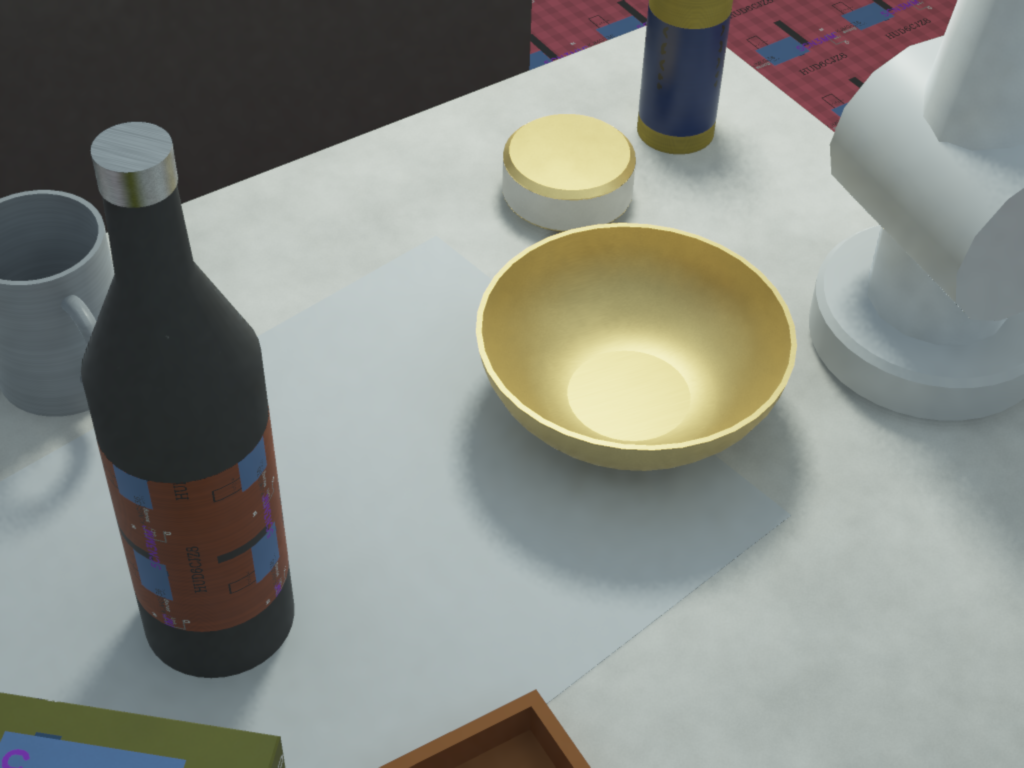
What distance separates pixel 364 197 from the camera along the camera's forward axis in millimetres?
1056

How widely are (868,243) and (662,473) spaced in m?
0.205

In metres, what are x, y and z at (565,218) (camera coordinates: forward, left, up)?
(1.023, -0.034, 0.104)

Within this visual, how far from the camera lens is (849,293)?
952 mm

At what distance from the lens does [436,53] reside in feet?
4.548

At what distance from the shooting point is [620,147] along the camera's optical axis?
1041 millimetres

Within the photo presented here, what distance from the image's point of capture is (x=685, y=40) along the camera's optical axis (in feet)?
3.369

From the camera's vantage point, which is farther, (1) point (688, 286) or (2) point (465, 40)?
(2) point (465, 40)

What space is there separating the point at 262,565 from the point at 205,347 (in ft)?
0.462

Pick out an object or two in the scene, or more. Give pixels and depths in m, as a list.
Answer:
- bottle [183, 428]: 0.671 m
- can [568, 172]: 1.023 m

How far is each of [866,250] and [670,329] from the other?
0.424 ft

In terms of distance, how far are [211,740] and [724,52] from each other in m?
0.660

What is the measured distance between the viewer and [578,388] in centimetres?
93.7

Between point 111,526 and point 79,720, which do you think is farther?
point 111,526

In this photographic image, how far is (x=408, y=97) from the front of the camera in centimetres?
140.0

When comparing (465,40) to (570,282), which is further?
(465,40)

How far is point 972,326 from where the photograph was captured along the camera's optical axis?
915 mm

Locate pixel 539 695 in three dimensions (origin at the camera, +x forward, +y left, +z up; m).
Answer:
(0.773, -0.013, -0.148)
